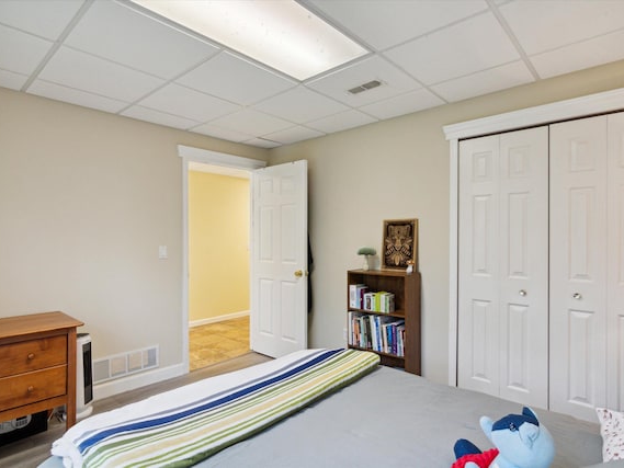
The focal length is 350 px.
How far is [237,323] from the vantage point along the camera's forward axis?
229 inches

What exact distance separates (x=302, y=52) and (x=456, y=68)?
995mm

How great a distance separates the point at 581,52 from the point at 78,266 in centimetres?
387

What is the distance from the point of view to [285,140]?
13.2 feet

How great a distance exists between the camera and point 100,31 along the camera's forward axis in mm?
1875

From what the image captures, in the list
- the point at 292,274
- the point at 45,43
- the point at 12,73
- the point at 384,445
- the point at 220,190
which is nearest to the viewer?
the point at 384,445

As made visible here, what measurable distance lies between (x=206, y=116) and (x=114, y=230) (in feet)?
4.23

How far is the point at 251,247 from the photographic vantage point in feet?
14.3

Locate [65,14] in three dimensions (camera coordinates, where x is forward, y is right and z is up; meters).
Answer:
(1.75, -1.18, 1.05)

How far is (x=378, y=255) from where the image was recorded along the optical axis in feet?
11.0

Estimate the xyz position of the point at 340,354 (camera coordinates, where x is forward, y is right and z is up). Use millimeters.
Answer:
(2056, 168, -700)

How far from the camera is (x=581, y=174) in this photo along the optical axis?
7.44 ft

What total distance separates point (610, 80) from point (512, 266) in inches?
52.6

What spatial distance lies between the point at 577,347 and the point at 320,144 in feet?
9.46

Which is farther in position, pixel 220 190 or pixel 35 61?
pixel 220 190

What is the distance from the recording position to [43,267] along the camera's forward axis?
2807mm

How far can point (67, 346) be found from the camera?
95.0 inches

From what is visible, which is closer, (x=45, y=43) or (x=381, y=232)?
(x=45, y=43)

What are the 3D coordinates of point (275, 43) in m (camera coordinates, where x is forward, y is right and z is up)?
(2.10, -0.21, 1.12)

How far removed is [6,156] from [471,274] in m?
3.58

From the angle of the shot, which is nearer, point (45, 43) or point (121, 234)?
point (45, 43)

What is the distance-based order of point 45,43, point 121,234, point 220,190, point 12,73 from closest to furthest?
1. point 45,43
2. point 12,73
3. point 121,234
4. point 220,190

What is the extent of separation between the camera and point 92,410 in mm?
2842
